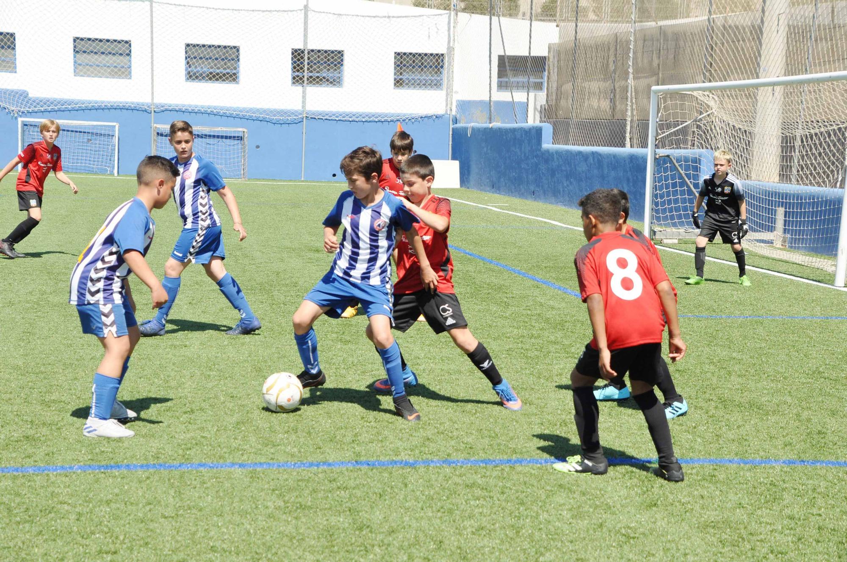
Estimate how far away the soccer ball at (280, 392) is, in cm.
496.9
